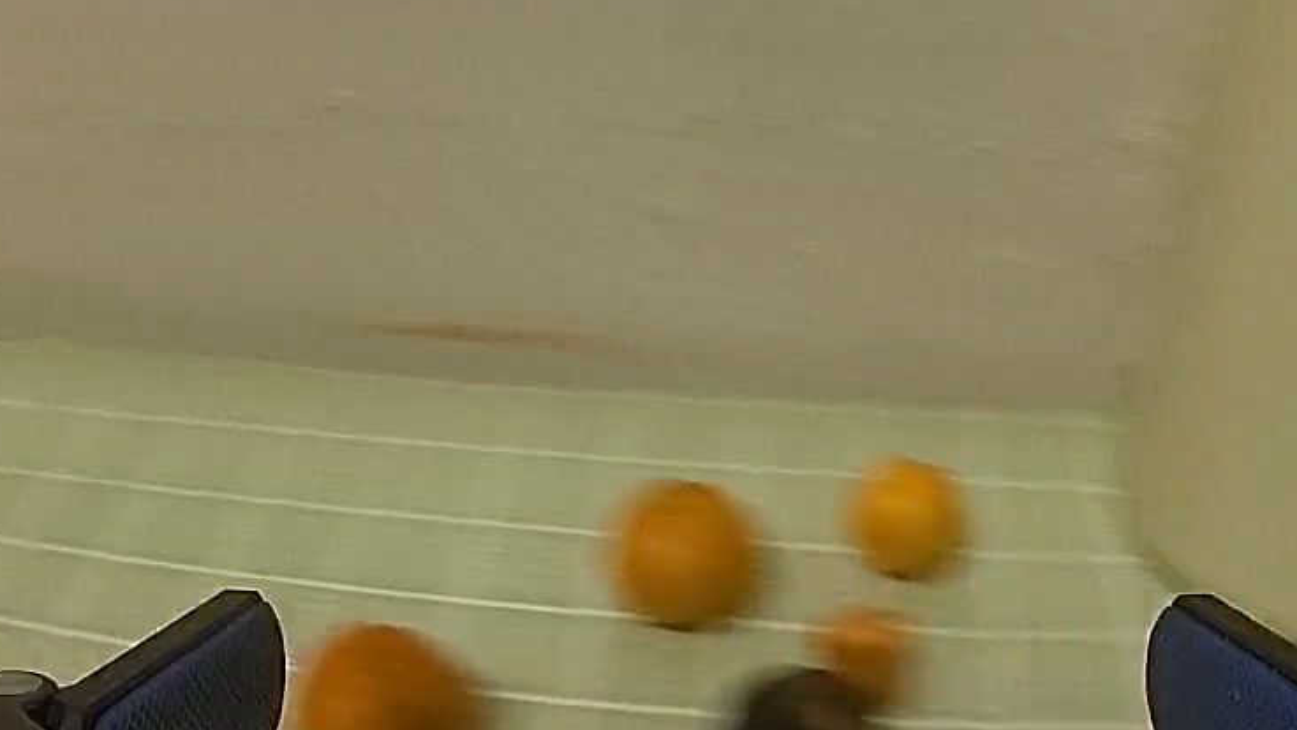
[request] Give me the depth of the dark fruit at column 804, row 729.
[reply] 28.2 centimeters
[request] What's the actual width across the small orange fruit at column 686, row 561?
[reply] 3.6 centimeters
[request] Depth estimate for the small orange fruit at column 686, row 561, please.
[reply] 32.6 centimeters
